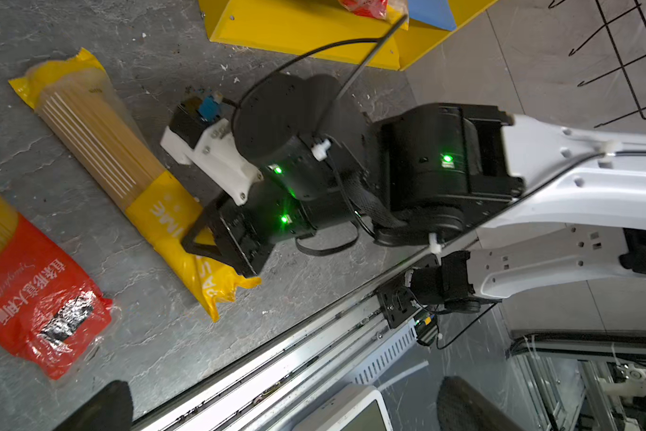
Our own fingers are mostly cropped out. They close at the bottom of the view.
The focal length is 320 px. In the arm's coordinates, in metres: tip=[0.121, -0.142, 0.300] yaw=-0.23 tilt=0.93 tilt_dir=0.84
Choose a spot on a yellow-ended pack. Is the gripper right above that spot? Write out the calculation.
Yellow-ended pack: at (68, 91)
Spot straight below the gripper: (130, 349)
Error right in the image: about -0.094 m
Error up in the image: about 0.225 m
Image right, in the arm's axes = (cos(yaw), sin(yaw)) = (cos(-0.23), sin(-0.23)) = (0.974, -0.228)
Image up, in the arm's axes = (-sin(yaw), cos(yaw)) = (0.228, 0.974)
Move = error right * image right + error up * image up = -0.094 * (0.974, -0.228) + 0.225 * (0.228, 0.974) = (-0.040, 0.241) m
New position = tip + move = (0.121, -0.142) + (-0.040, 0.241) = (0.081, 0.099) m
Distance to move = sqrt((-0.040)^2 + 0.241^2) = 0.244 m
Lined up (within 0.02 m)? 0.244 >= 0.02, so no
